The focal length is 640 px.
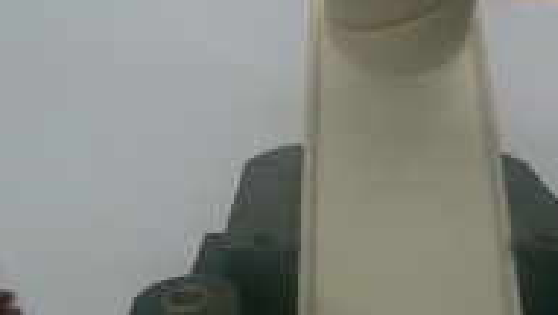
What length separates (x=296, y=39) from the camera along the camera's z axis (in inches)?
14.48

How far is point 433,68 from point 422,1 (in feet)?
0.034

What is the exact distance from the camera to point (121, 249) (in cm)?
26.3

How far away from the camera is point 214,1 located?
1.333 ft

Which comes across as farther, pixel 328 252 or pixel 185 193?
pixel 185 193

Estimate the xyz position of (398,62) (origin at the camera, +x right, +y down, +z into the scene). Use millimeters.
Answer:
(18, -14, 92)

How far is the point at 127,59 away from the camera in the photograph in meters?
0.367

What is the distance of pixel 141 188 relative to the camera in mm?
289

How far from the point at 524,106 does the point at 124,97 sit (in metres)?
0.203

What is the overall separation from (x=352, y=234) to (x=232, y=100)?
257mm

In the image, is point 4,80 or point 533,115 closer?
point 533,115

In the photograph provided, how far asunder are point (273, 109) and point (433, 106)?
23.5cm

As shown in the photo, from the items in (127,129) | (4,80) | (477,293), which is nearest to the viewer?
(477,293)

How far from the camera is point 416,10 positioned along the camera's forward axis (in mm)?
88

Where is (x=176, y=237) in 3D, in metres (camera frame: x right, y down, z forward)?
(-0.041, 0.033, 0.264)

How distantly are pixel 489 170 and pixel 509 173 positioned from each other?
0.043 feet

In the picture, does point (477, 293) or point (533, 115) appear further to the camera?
point (533, 115)

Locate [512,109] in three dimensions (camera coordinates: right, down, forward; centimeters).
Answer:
(11.5, -2.4, 30.6)

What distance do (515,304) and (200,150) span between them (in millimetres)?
242

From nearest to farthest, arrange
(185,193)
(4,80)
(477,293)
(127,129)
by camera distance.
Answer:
(477,293) < (185,193) < (127,129) < (4,80)

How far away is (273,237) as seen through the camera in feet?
0.270

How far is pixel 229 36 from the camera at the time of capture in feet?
1.232

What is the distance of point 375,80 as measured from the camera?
0.302ft
